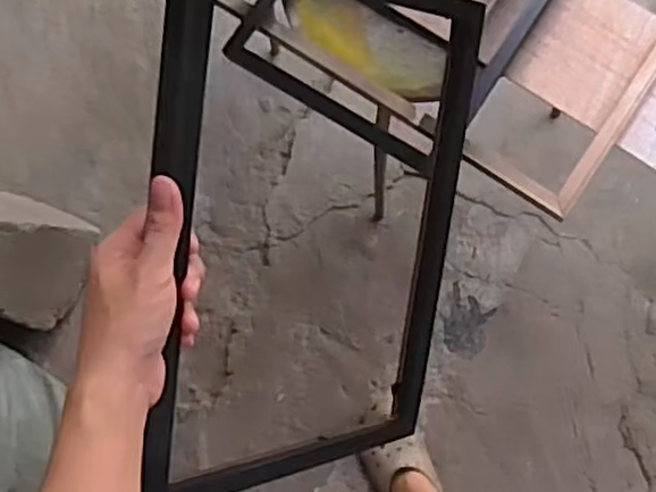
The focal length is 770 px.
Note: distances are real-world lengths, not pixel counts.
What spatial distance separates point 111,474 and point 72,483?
0.069 feet

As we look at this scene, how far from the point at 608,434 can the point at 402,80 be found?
28.77 inches

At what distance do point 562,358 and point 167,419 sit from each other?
957 millimetres

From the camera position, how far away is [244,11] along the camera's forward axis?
101.5 centimetres

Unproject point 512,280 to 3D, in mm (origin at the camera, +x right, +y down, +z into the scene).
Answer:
(336, 61, 1351)

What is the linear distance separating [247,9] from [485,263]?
0.62 m

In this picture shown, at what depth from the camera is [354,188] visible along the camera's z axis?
1.41m

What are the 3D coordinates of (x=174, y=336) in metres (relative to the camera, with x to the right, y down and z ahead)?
(-0.095, 0.057, 0.495)

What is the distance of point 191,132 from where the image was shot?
47.9 centimetres

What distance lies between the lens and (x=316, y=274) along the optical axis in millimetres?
1395

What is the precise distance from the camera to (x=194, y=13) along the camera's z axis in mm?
466

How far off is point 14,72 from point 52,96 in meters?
0.11

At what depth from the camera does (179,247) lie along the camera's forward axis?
479 mm

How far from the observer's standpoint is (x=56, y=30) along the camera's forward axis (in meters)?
1.49

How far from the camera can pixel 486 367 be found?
133.1cm

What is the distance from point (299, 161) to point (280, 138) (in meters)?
0.06

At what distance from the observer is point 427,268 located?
665mm

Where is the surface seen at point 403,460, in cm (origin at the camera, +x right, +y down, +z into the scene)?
(13.2, 35.9, 128.1)
